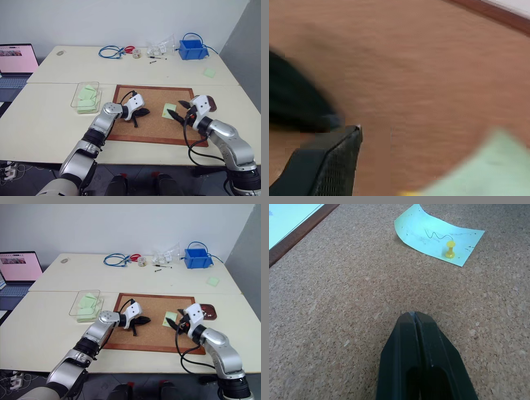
### How far from the camera would you say the surface at (379, 80) is?
1) 0.23 meters
2) 0.43 meters
1) 0.23 meters

### Give me the range from the camera to the surface at (370, 99).
1) 0.38 meters
2) 0.22 meters
2) 0.22 meters

### What's the 3D distance the surface at (397, 63) to the surface at (370, 99)?
1) 0.02 meters
2) 0.04 meters
2) 0.04 meters

### Estimate the distance from the camera to the surface at (454, 45).
1) 0.12 meters
2) 0.25 meters
2) 0.25 meters

### Distance between the surface at (304, 168) and the surface at (318, 53) please
1) 0.19 meters
2) 0.35 meters
3) 0.05 meters
4) 0.10 meters
1) 0.19 meters

### What's the distance to the surface at (304, 168) from the camera position?
1) 0.05 meters
2) 0.08 meters
3) 0.11 meters
2) 0.08 meters

### Tell me: the surface at (456, 195) or the surface at (318, 53), which is nearer the camera?
1) the surface at (318, 53)
2) the surface at (456, 195)
2) the surface at (456, 195)

